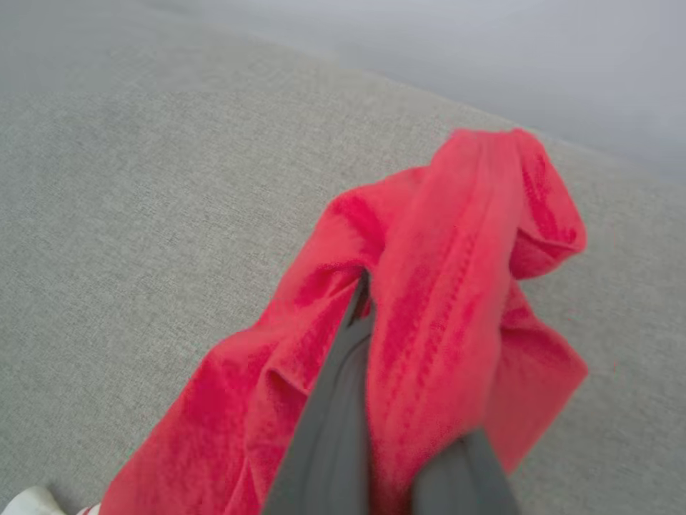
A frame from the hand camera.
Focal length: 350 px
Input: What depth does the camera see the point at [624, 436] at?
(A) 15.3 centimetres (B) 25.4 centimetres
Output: A
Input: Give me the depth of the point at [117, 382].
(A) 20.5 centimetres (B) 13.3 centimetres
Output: A
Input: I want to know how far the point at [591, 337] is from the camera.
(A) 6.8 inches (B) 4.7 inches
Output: A
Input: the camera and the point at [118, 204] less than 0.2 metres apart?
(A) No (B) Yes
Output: A
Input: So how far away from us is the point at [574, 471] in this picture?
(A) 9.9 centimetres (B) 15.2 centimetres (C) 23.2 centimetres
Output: B
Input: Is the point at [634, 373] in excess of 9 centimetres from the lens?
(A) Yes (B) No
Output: A
